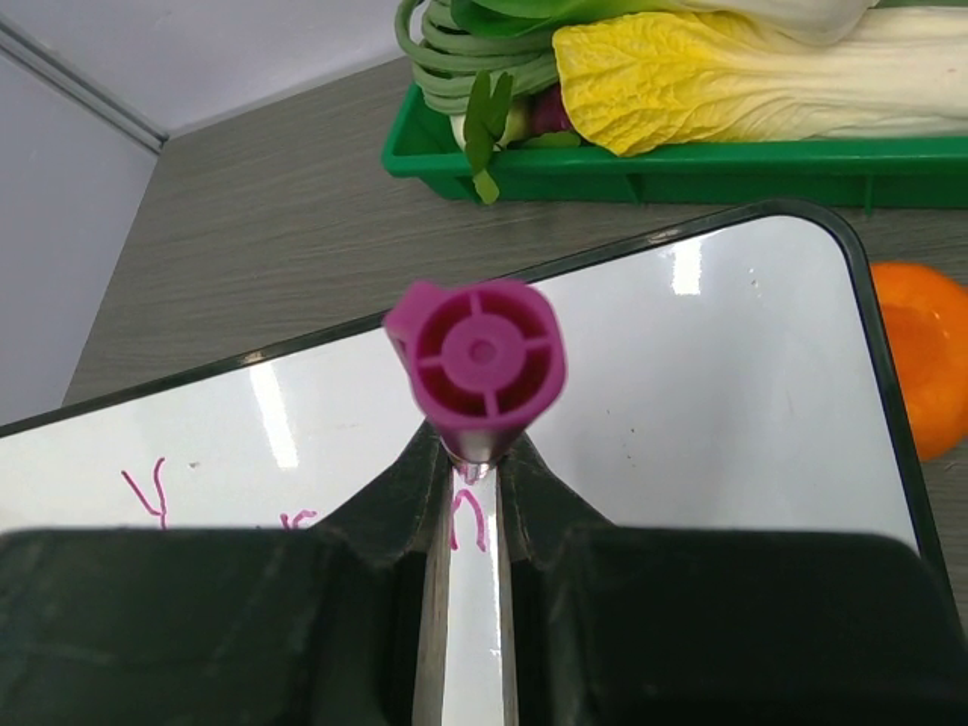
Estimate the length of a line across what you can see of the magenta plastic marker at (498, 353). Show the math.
Real size ≈ 1.6 cm
Endpoints: (413, 390), (558, 328)
Size in pixels = √((558 - 413)² + (390 - 328)²) = 158 px
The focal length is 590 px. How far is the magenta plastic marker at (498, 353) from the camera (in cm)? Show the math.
Depth = focal length × real size / size in pixels = 590 × 1.6 / 158 = 6.0 cm
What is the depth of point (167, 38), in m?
0.648
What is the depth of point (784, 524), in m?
0.189
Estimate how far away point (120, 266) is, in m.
0.703
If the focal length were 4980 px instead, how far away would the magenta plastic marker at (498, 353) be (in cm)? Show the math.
Depth = focal length × real size / size in pixels = 4980 × 1.6 / 158 = 50.4 cm
